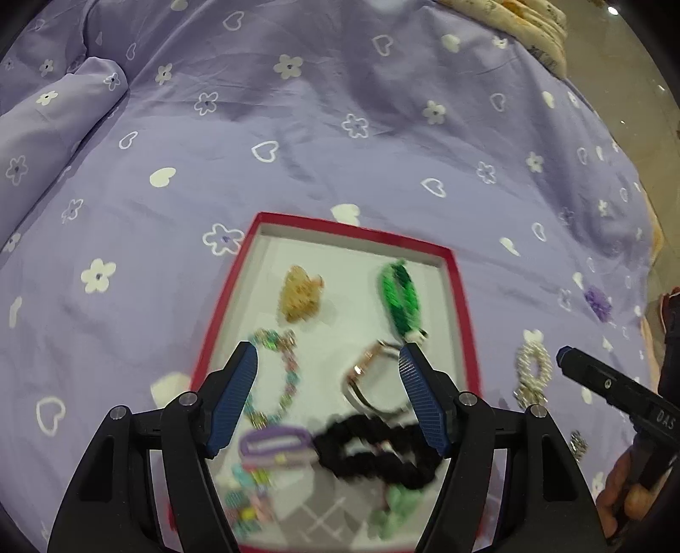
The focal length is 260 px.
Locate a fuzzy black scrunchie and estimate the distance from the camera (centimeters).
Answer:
(374, 450), 14.5 centimeters

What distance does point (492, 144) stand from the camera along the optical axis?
365mm

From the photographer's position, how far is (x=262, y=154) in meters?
0.32

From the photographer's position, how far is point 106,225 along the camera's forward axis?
219mm

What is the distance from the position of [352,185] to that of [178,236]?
0.712 feet

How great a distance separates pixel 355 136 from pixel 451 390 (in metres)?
0.36

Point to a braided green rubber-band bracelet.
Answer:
[399,295]

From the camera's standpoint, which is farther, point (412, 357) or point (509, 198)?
point (509, 198)

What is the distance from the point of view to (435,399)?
0.08 m

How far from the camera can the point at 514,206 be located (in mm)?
372

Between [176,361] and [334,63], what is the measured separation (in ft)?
1.39

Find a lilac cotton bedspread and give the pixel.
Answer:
(298, 127)

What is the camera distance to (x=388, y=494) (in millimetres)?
126

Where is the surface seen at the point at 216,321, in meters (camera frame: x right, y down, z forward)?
(-0.083, 0.031, 0.182)

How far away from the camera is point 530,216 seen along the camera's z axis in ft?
1.23

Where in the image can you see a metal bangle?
(365,382)

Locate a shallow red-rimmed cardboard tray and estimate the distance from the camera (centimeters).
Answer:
[460, 298], 23.4 centimeters

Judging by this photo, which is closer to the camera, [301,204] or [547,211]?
[301,204]

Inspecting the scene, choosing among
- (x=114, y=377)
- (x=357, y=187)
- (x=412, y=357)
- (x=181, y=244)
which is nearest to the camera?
(x=412, y=357)

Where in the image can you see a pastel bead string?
(276, 374)

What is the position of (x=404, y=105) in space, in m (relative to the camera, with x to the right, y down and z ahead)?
(0.119, -0.272, 0.332)

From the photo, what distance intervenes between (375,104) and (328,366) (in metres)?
0.37

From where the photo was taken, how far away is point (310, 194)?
0.31 metres
